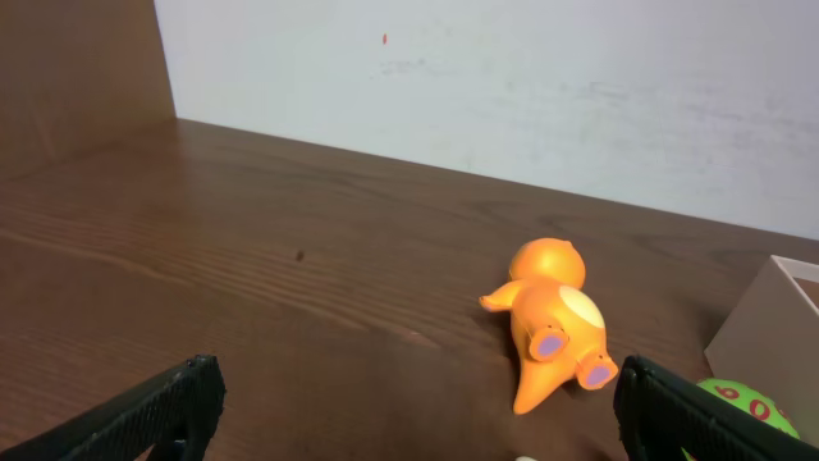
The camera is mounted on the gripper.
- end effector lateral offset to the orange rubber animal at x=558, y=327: right 9.4 cm
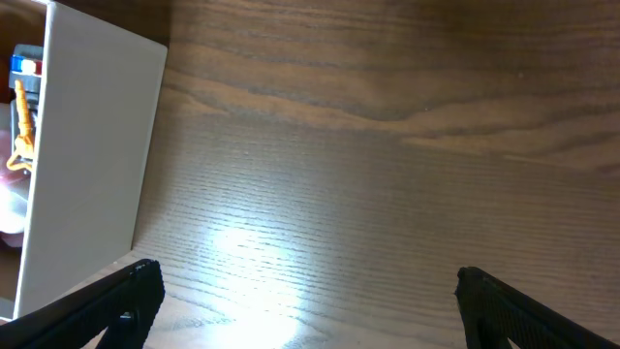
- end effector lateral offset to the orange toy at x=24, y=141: left 18.2 cm
